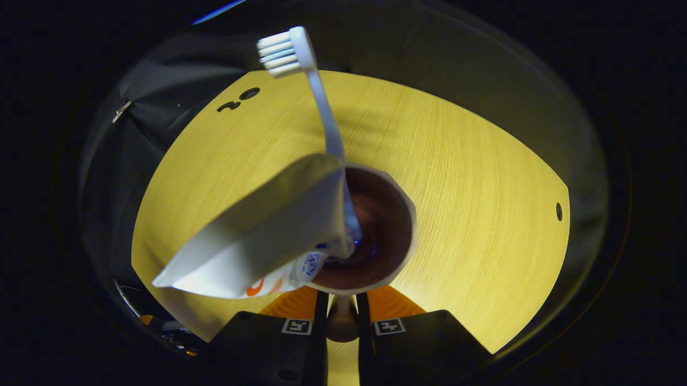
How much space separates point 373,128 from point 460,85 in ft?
0.679

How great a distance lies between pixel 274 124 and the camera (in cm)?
27.4

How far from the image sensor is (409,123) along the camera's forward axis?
265 mm

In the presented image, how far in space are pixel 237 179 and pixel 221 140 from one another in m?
0.120

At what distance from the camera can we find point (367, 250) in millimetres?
130

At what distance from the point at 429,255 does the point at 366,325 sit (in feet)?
0.566

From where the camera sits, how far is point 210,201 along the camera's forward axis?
0.236m

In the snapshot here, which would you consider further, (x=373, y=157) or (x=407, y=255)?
(x=373, y=157)

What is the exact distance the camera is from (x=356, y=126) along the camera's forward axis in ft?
0.871

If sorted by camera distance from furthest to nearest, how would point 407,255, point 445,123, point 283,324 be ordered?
1. point 445,123
2. point 407,255
3. point 283,324

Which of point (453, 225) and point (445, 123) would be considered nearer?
point (453, 225)

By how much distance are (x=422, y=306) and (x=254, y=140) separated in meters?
0.389

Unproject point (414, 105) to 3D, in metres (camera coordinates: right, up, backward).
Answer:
(0.135, 0.188, -0.279)

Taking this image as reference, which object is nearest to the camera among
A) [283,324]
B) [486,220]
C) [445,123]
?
[283,324]

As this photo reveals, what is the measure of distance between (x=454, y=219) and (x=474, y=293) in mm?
144

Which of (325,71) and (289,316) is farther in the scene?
(325,71)

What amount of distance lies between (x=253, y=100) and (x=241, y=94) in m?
0.069

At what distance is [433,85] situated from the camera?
255 millimetres

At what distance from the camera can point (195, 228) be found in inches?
8.77

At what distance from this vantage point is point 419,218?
8.50 inches

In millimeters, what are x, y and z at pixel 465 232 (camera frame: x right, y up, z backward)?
(175, -63, -205)

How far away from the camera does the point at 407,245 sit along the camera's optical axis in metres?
0.087

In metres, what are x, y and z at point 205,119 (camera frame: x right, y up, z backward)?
(-0.336, 0.208, -0.301)
